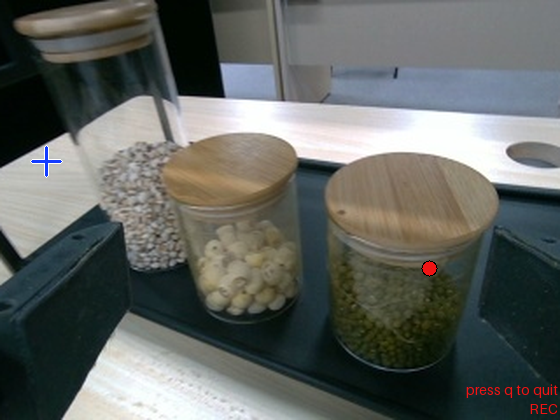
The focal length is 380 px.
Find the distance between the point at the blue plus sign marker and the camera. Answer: About 47.9 cm
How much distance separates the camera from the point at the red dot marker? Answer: About 16.2 cm
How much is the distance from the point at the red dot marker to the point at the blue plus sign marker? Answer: About 49.1 cm
